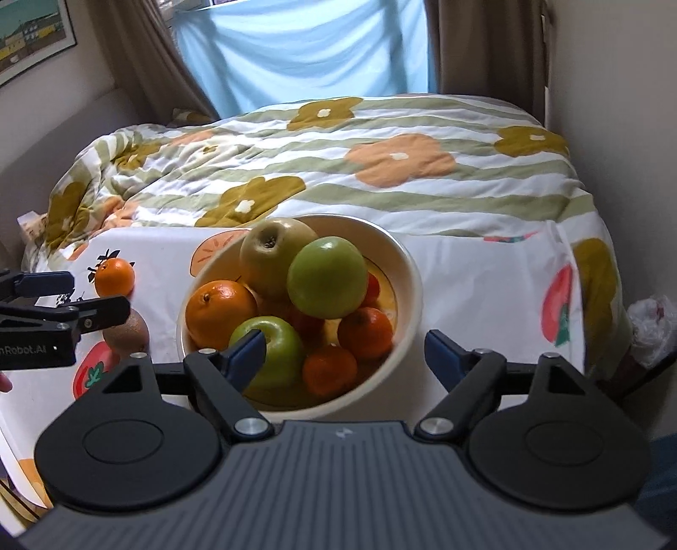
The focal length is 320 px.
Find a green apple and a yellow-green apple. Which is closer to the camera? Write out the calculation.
Green apple: at (328, 277), depth ≈ 19.2 cm
Yellow-green apple: at (271, 253), depth ≈ 23.5 cm
Comparison: 19.2 < 23.5
Closer to the camera: green apple
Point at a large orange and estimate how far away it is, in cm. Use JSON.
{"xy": [220, 313], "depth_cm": 21.3}
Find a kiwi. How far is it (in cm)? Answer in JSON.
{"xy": [128, 332], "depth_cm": 24.2}
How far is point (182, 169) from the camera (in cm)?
100.3
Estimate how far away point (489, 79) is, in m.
1.06
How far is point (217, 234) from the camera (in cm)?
37.4
